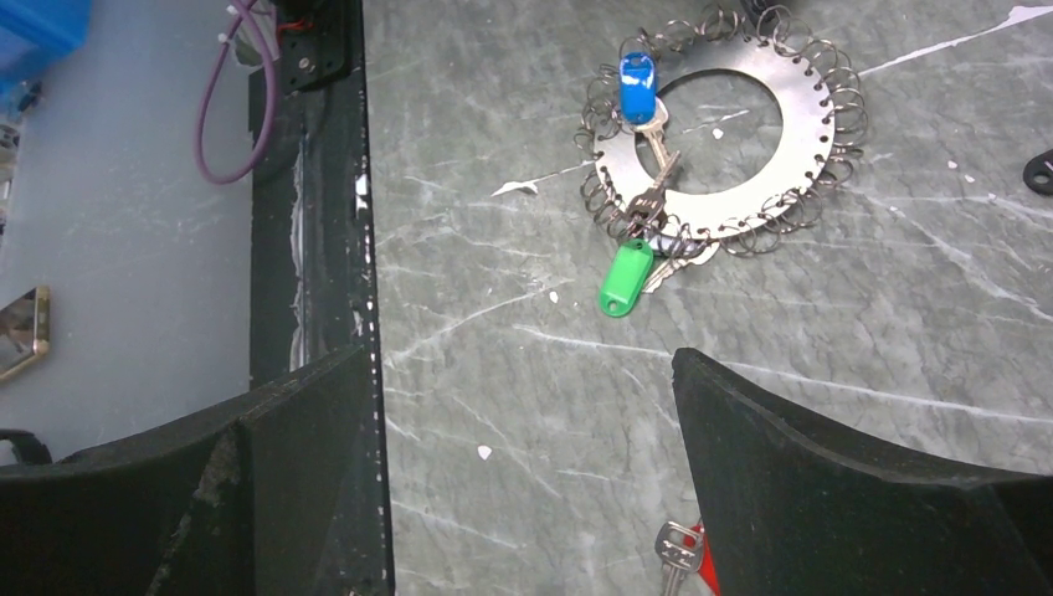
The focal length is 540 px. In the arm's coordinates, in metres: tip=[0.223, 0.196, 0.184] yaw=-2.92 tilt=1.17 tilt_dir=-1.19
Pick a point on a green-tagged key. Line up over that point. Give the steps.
Green-tagged key: at (625, 279)
Where the gripper would land: (639, 407)
Offset right in the image ≈ -0.004 m
Offset up in the image ≈ 0.075 m
Image right, in the arm's axes = (cos(yaw), sin(yaw)) = (cos(-2.92), sin(-2.92)) = (-0.976, -0.220)
Image up, in the arm's axes = (-sin(yaw), cos(yaw)) = (0.220, -0.976)
Move = offset right · image right + offset up · image up = -0.004 · (-0.976, -0.220) + 0.075 · (0.220, -0.976) = (0.020, -0.072) m
Target = tip + move = (0.223, 0.196) + (0.020, -0.072) = (0.243, 0.124) m
Distance to move = √(0.020² + (-0.072)²) = 0.075 m
Lined up already (within 0.02 m)? 0.075 ≥ 0.02, so no
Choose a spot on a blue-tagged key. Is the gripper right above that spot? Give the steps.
Blue-tagged key: at (636, 85)
Where the gripper would land: (639, 407)
Offset right in the image ≈ 0.014 m
Offset up in the image ≈ 0.191 m
Image right, in the arm's axes = (cos(yaw), sin(yaw)) = (cos(-2.92), sin(-2.92)) = (-0.976, -0.220)
Image up, in the arm's axes = (-sin(yaw), cos(yaw)) = (0.220, -0.976)
Move = offset right · image right + offset up · image up = 0.014 · (-0.976, -0.220) + 0.191 · (0.220, -0.976) = (0.028, -0.189) m
Target = tip + move = (0.223, 0.196) + (0.028, -0.189) = (0.251, 0.007) m
Distance to move = √(0.028² + (-0.189)²) = 0.191 m
Lined up (within 0.02 m)? 0.191 ≥ 0.02, so no
